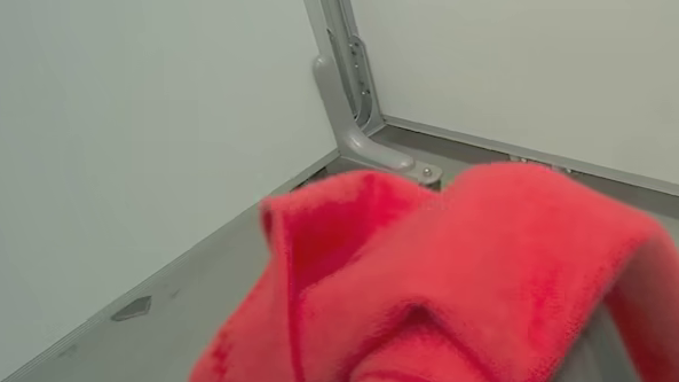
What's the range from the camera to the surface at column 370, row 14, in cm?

Maybe 98.4 cm.

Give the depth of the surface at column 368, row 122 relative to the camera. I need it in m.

About 1.103 m.

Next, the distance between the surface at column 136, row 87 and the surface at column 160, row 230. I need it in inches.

Estimated: 7.9 in.

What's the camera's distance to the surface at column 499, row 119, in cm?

That's 90.1 cm.

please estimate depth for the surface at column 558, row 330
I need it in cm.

6.9 cm from the camera.

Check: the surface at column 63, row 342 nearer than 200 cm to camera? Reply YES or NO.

YES

